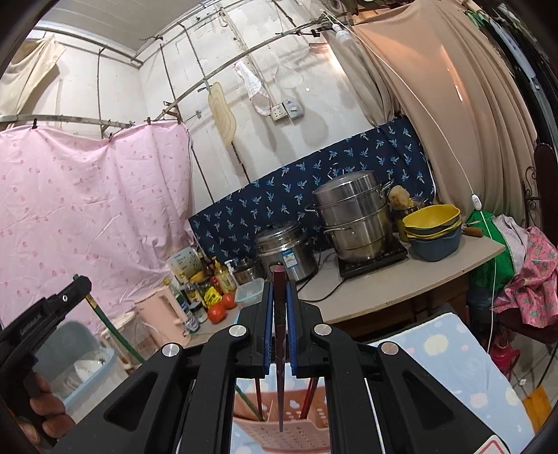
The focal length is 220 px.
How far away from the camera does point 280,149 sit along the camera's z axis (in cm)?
120.5

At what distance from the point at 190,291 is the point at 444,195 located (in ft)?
4.53

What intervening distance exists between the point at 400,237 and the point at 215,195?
111.6 centimetres

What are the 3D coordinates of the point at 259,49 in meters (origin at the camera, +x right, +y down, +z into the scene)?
(-0.136, -1.230, 1.038)

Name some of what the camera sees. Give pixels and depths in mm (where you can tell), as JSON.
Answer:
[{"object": "pale blue spotted cloth", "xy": [446, 356], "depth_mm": 300}, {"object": "dark maroon chopstick", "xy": [280, 367]}]

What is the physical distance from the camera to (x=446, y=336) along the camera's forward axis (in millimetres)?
348

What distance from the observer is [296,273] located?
0.95 metres

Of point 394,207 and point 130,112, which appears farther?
point 130,112

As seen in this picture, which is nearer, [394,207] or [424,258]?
[424,258]

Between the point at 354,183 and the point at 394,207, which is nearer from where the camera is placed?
the point at 354,183

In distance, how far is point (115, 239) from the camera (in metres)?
0.77

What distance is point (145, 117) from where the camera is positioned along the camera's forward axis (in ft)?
4.11

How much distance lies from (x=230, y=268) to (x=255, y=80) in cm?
105.8

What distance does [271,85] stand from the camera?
3.634ft

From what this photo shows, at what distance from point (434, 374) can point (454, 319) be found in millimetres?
176

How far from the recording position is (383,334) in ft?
2.33

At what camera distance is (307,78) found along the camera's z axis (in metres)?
1.06

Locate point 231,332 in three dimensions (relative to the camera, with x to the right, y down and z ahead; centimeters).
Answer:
(-1.8, 3.6, 7.4)
